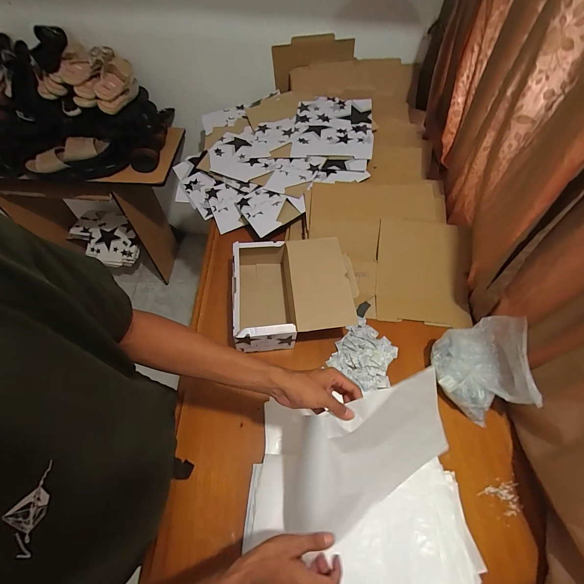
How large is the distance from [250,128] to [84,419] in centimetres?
114.8

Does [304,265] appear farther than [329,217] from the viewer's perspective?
No

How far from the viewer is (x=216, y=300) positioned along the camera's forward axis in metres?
0.841

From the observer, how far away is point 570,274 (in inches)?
22.13

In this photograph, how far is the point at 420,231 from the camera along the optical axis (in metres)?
0.909

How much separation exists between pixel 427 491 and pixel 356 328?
1.235 feet

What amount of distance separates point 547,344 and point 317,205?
2.234ft

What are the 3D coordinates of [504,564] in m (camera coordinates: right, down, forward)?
(0.398, 0.509, 0.551)

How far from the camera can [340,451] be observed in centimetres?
48.1

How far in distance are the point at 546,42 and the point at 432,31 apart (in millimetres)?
763

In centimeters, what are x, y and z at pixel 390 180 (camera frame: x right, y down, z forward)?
(33.0, -37.3, 98.6)

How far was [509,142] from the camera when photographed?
0.657 m

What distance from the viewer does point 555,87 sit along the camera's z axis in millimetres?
561

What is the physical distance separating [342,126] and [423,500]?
3.807ft

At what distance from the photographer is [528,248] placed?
0.586 meters

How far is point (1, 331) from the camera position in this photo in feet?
0.892

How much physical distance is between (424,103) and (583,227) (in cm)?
97.2

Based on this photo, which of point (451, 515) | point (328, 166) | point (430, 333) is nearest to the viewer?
point (451, 515)

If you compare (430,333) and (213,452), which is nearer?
(213,452)

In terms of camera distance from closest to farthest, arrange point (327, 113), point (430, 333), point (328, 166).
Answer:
point (430, 333)
point (328, 166)
point (327, 113)

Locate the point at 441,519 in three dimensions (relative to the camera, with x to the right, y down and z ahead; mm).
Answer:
(286, 435, 565)

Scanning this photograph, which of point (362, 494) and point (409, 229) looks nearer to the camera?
point (362, 494)

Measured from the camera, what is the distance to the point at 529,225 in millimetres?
610
